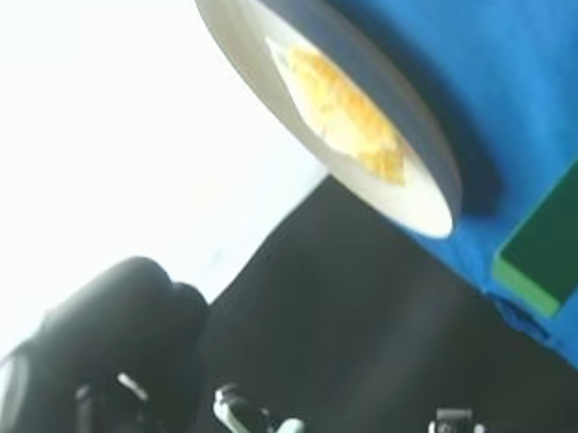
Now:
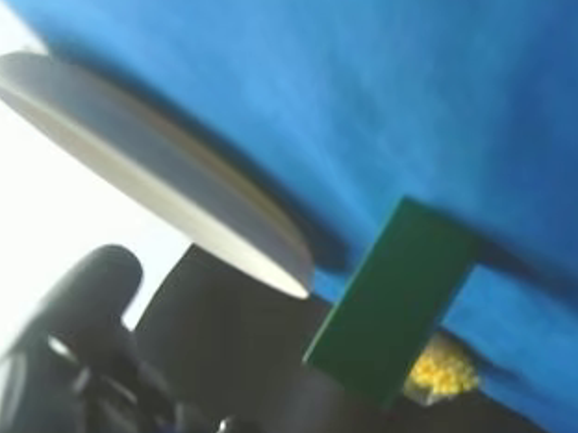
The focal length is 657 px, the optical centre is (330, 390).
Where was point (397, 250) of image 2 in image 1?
out of view
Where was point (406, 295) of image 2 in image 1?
out of view
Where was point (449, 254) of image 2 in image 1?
out of view
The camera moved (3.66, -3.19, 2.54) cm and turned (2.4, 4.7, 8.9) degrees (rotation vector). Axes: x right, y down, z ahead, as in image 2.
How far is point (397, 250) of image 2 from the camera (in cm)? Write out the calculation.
Match in image 1: out of view, so can't triangulate
Estimated depth ≈ 18.0 cm
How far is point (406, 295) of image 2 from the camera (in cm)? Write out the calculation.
Match in image 1: out of view, so can't triangulate
Estimated depth ≈ 17.9 cm
